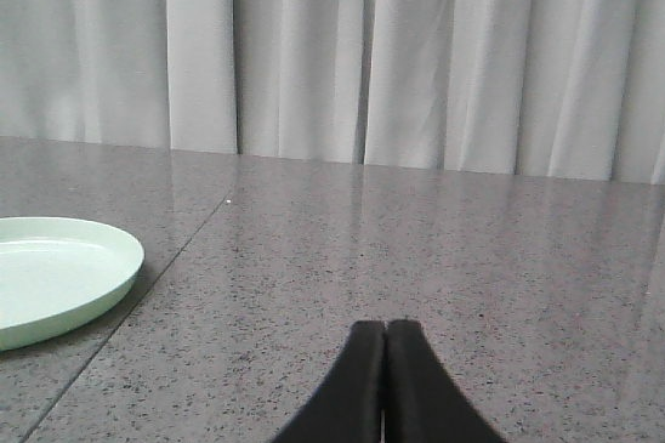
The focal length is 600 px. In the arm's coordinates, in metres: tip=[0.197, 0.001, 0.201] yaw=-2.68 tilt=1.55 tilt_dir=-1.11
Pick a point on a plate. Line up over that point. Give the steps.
Plate: at (66, 268)
Going straight down, the gripper lands: below the picture
Offset right in the picture ≈ -0.224 m
Offset up in the picture ≈ 0.304 m
Picture right, in the arm's axes = (cos(yaw), sin(yaw)) = (cos(-2.68), sin(-2.68)) = (-0.895, -0.445)
Picture up, in the arm's axes = (-sin(yaw), cos(yaw)) = (0.445, -0.895)
Move = offset right · picture right + offset up · picture up = -0.224 · (-0.895, -0.445) + 0.304 · (0.445, -0.895) = (0.336, -0.172) m
New position = tip + move = (0.197, 0.001) + (0.336, -0.172) = (0.533, -0.171) m
Length of the move = √(0.336² + (-0.172)²) = 0.377 m
Lined up to begin with (within 0.02 m)? 0.377 ≥ 0.02, so no
